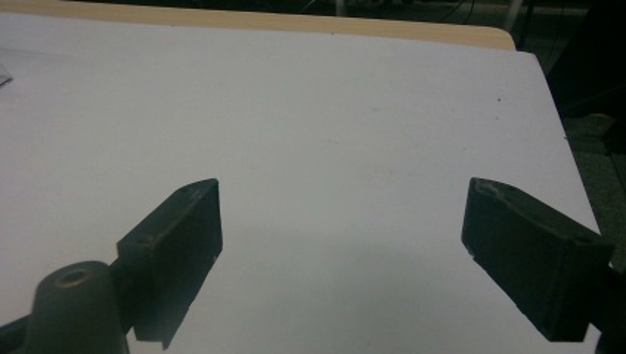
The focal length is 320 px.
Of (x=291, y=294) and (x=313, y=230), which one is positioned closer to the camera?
(x=291, y=294)

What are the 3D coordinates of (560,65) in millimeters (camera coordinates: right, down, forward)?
(792, -354, 1016)

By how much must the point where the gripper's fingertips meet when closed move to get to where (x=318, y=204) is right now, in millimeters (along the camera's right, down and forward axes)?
(-5, 11, 92)

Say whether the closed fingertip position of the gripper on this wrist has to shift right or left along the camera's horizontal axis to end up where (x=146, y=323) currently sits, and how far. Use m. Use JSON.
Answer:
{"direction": "left", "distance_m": 0.044}

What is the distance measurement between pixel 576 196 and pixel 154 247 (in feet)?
0.773

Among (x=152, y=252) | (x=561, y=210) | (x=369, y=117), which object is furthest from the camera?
(x=369, y=117)

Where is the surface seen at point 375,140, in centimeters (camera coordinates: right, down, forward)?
(4.7, -2.6, 23.8)

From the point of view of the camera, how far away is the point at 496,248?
86 mm

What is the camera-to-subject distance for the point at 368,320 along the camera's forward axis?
0.514ft

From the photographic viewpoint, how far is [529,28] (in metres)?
1.553

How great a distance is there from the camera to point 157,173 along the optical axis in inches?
9.02

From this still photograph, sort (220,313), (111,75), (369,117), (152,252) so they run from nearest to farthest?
(152,252), (220,313), (369,117), (111,75)

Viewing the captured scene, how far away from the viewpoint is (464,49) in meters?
0.314

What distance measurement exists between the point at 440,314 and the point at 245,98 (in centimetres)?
22.2

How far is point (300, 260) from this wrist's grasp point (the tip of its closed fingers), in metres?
0.080

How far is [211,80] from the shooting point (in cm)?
30.4

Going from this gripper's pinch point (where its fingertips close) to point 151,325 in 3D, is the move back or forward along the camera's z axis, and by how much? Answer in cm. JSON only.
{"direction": "back", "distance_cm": 4.6}

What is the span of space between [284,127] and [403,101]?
0.335ft

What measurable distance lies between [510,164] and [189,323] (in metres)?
0.220

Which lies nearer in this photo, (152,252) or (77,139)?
(152,252)

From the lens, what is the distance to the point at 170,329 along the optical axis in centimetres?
7.0

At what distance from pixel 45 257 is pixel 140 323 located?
0.572 feet

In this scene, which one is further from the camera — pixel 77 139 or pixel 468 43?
pixel 468 43

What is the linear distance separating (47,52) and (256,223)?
1.193ft

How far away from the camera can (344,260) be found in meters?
0.178

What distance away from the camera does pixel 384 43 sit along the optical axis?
32.9cm

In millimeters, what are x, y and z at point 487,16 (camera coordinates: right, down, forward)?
(883, -803, 1601)
